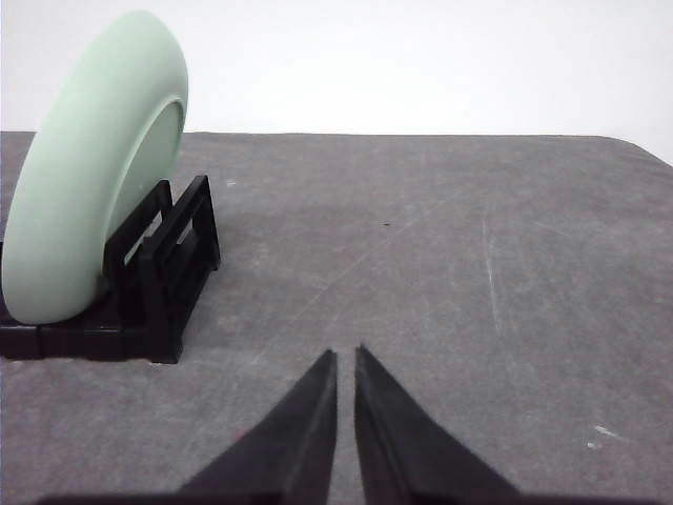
Estimate the distance between the camera and the surface at column 623, row 35. Answer: roughly 0.642 meters
Estimate the distance between the camera and the surface at column 207, row 93. Answer: roughly 0.674 meters
Estimate the distance between the camera and the surface at column 643, row 136. Answer: roughly 0.711 meters
Estimate the distance between the camera and the surface at column 355, row 335. Answer: roughly 0.320 meters
Estimate the distance between the camera and the surface at column 387, row 54. Answer: roughly 0.652 meters
Estimate the distance between the camera and the surface at column 259, row 210. Answer: roughly 0.478 meters
Estimate depth: the surface at column 21, row 242. Answer: roughly 0.213 meters
